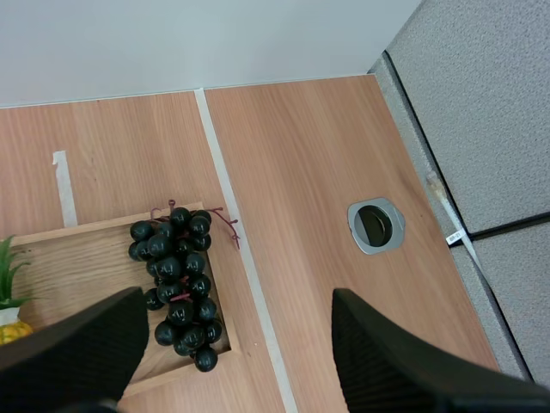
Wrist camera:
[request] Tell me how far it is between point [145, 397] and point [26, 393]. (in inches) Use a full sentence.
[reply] The 3D distance between point [145, 397] and point [26, 393] comes to 11.5 in.
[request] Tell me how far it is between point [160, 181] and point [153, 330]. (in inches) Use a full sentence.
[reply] The 3D distance between point [160, 181] and point [153, 330] comes to 6.3 in.
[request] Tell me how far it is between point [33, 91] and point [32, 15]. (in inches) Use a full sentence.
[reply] The 3D distance between point [33, 91] and point [32, 15] comes to 3.9 in.
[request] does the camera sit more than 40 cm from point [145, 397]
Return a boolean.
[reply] false
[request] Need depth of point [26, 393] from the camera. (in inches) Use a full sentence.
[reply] From where the picture was taken, point [26, 393] is about 2.5 in away.
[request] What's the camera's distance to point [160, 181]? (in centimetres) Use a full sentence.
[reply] The range from the camera to point [160, 181] is 37.4 cm.
